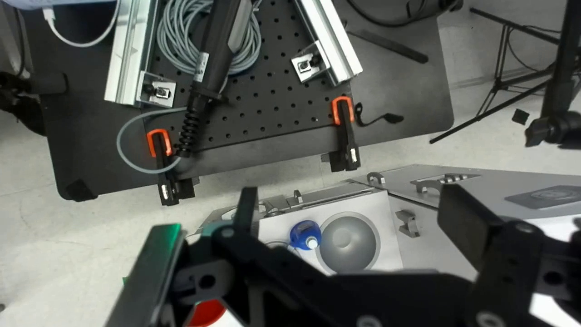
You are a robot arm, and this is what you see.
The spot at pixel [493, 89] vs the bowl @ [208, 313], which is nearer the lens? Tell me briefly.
The bowl @ [208, 313], by the look of it.

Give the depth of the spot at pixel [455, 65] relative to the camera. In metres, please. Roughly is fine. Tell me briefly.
I'd estimate 1.3 metres.

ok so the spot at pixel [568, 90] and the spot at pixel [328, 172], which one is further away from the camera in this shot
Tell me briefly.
The spot at pixel [328, 172], by depth.

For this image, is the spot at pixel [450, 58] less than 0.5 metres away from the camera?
Nope.

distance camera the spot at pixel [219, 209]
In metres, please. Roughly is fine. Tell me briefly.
The camera is 1.2 metres from the spot at pixel [219, 209].

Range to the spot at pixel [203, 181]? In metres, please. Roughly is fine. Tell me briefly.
I'd say 1.2 metres.

